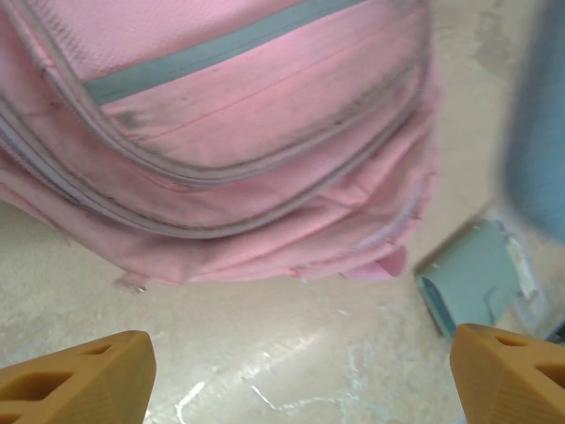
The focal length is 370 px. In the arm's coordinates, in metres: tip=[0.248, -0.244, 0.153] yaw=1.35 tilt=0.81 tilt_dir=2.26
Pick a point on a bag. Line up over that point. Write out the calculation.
Bag: at (235, 128)
Going straight down, the gripper lands at: (169, 300)
Offset right in the image ~ 0.005 m
Offset up in the image ~ 0.078 m
Image right, in the arm's axes = (cos(yaw), sin(yaw)) = (cos(1.35), sin(1.35)) = (0.219, 0.976)
Image up, in the arm's axes = (-sin(yaw), cos(yaw)) = (-0.976, 0.219)
Move = offset right * image right + offset up * image up = 0.005 * (0.219, 0.976) + 0.078 * (-0.976, 0.219) = (-0.075, 0.022) m
New position = tip + move = (0.248, -0.244) + (-0.075, 0.022) = (0.173, -0.222) m
Distance to move = sqrt((-0.075)**2 + 0.022**2) = 0.078 m
Lined up before moving (within 0.02 m)? 0.078 >= 0.02, so no
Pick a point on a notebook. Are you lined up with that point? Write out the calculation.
Notebook: at (473, 279)
Going straight down, the gripper lands at: (169, 300)
Offset right in the image ~ 0.258 m
Offset up in the image ~ 0.009 m
Image right, in the arm's axes = (cos(yaw), sin(yaw)) = (cos(1.35), sin(1.35)) = (0.219, 0.976)
Image up, in the arm's axes = (-sin(yaw), cos(yaw)) = (-0.976, 0.219)
Move = offset right * image right + offset up * image up = 0.258 * (0.219, 0.976) + 0.009 * (-0.976, 0.219) = (0.048, 0.254) m
New position = tip + move = (0.248, -0.244) + (0.048, 0.254) = (0.296, 0.010) m
Distance to move = sqrt(0.048**2 + 0.254**2) = 0.258 m
Lined up (within 0.02 m)? 0.258 >= 0.02, so no
